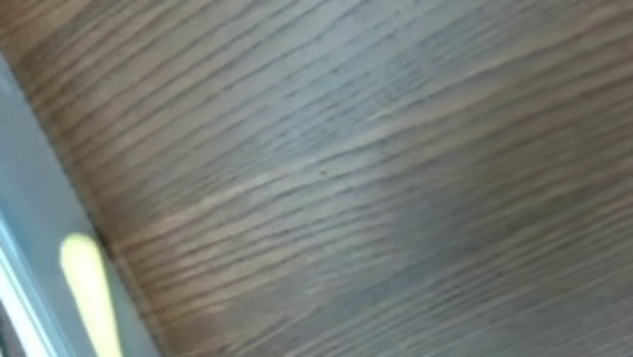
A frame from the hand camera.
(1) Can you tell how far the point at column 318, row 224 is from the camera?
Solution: about 0.373 metres
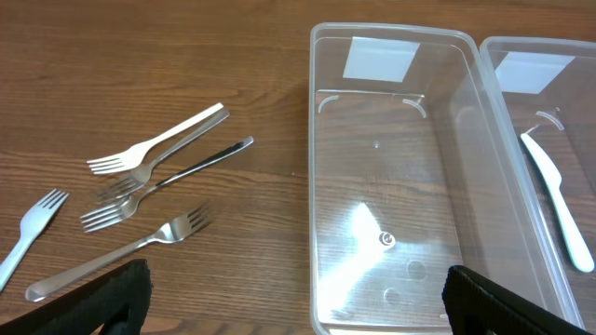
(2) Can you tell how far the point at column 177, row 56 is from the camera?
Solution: about 0.434 metres
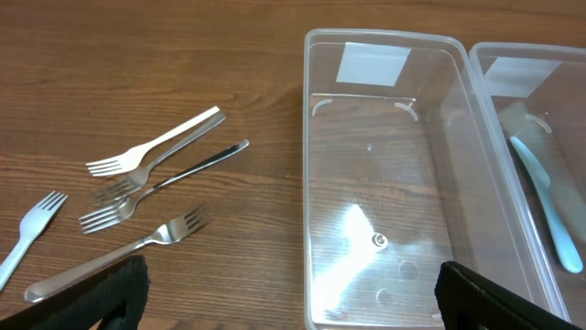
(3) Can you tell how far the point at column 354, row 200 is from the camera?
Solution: about 0.348 metres
